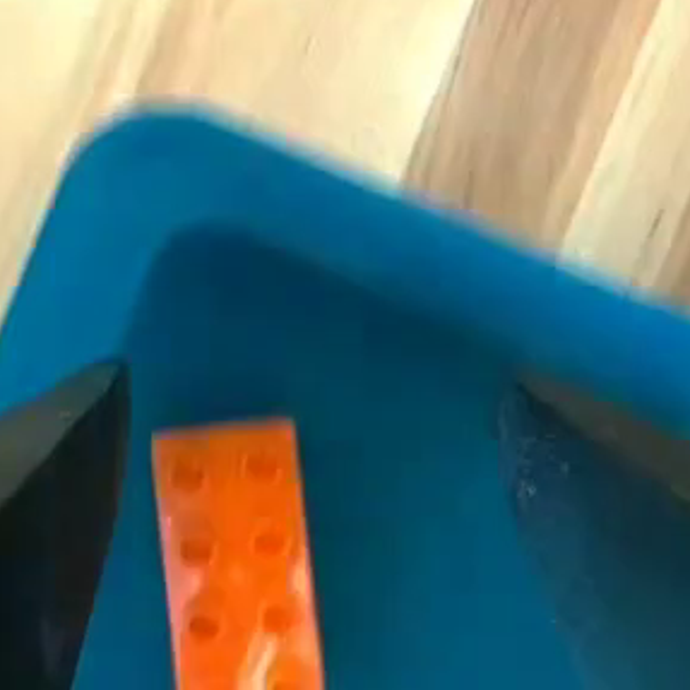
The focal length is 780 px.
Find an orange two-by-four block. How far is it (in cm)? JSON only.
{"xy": [224, 465], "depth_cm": 16.5}
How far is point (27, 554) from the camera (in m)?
0.070
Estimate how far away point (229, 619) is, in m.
0.163
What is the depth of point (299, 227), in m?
0.192
